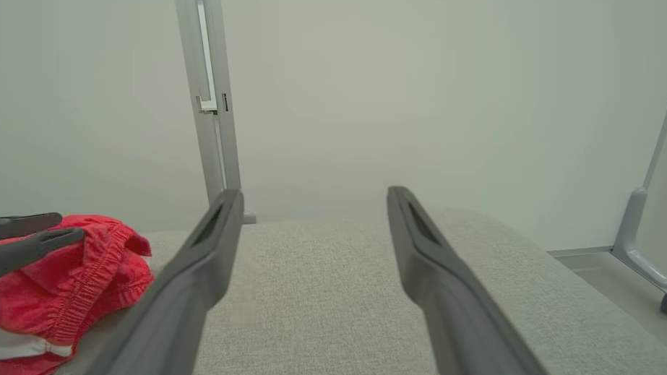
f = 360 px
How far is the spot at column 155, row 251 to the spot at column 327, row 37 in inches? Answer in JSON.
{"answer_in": 19.1}
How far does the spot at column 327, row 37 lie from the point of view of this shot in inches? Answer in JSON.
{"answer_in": 26.2}
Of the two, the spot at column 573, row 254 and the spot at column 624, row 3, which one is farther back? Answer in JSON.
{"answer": "spot at column 573, row 254"}
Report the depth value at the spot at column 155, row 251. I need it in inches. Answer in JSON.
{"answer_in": 16.4}
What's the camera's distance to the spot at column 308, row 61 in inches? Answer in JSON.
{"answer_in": 26.7}
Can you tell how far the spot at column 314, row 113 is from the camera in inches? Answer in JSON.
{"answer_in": 28.3}
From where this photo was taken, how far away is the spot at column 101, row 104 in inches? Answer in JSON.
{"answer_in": 25.1}
